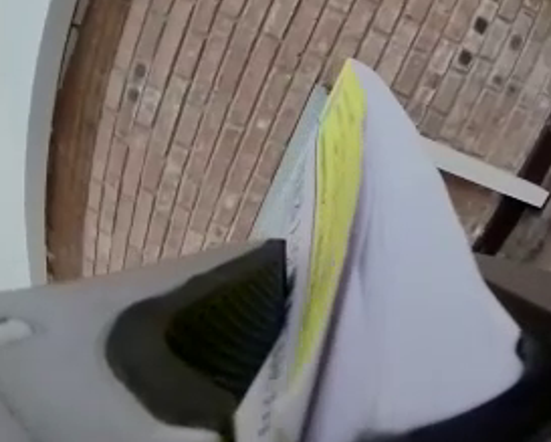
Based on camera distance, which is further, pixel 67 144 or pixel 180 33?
pixel 67 144

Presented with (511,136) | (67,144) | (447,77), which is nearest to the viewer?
(447,77)

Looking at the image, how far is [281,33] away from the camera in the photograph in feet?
1.98

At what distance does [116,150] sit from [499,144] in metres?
1.06

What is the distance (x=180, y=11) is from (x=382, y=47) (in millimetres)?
493

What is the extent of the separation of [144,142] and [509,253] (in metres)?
1.08

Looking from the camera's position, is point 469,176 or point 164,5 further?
point 469,176

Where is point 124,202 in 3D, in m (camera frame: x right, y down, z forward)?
(-0.452, -0.032, 0.935)

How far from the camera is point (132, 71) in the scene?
2.329 ft

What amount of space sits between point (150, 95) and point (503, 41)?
3.000 feet

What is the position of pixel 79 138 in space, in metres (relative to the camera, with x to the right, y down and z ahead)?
(-0.578, -0.195, 0.843)

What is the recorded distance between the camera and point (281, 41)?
24.19 inches

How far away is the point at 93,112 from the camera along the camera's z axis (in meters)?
0.79

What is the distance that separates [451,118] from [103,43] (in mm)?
919

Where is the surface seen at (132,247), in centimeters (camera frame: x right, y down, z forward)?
(-45.6, 10.2, 102.7)

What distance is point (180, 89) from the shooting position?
2.351 feet

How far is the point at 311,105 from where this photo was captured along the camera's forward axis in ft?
2.24

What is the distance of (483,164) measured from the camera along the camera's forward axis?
681 millimetres

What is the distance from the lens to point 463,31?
1.733 ft

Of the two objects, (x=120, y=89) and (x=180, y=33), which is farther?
(x=120, y=89)

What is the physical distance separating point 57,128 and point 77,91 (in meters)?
0.15

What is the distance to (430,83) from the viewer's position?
2.010 feet

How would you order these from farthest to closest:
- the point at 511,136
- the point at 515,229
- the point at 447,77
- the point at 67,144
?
the point at 67,144 > the point at 515,229 > the point at 511,136 > the point at 447,77
